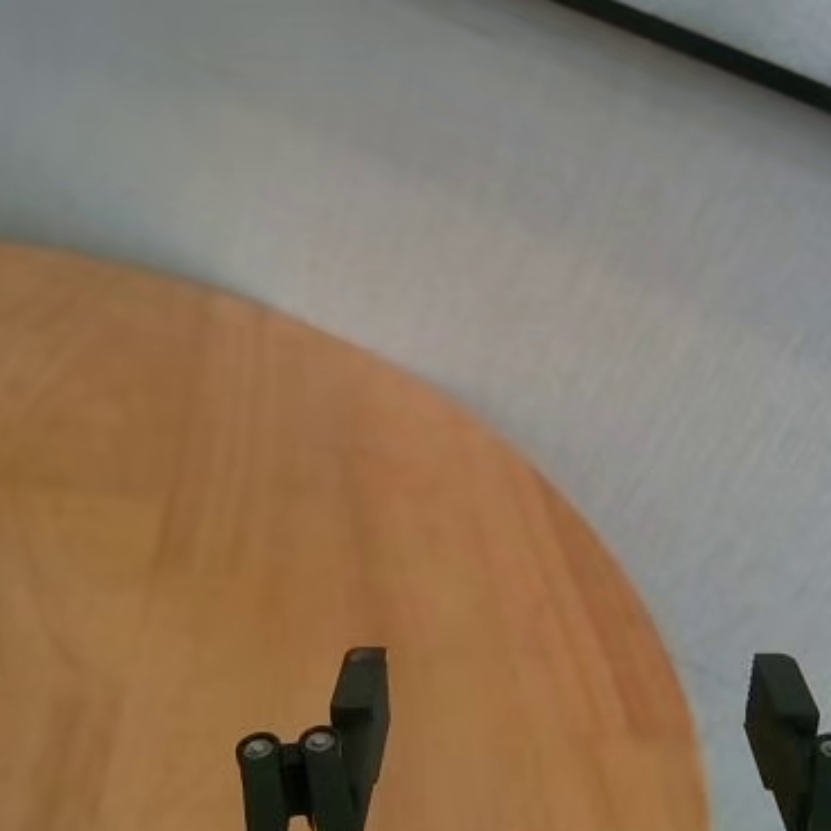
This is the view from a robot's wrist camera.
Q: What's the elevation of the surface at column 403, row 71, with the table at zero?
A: 17.4 centimetres
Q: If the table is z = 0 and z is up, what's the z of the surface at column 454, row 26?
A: 20.7 centimetres
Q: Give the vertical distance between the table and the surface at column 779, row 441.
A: 5.9 centimetres
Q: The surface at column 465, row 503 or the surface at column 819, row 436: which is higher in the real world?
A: the surface at column 819, row 436
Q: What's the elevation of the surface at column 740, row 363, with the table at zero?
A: 9.4 centimetres
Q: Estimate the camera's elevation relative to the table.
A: 25.4 centimetres
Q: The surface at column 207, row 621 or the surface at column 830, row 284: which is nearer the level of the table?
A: the surface at column 207, row 621
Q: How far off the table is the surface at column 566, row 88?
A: 19.9 centimetres
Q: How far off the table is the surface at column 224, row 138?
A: 9.4 centimetres
